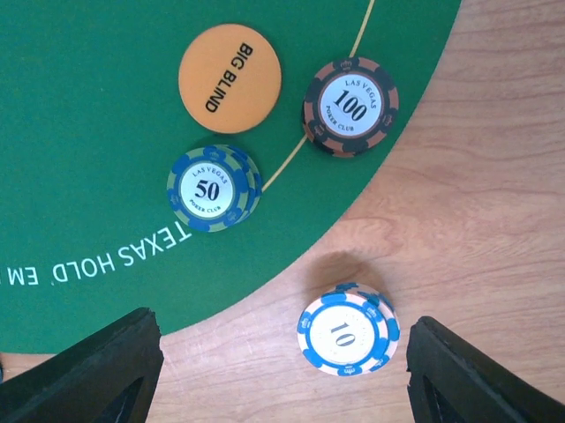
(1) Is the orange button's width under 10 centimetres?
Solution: Yes
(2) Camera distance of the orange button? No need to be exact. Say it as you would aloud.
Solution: Sixteen centimetres
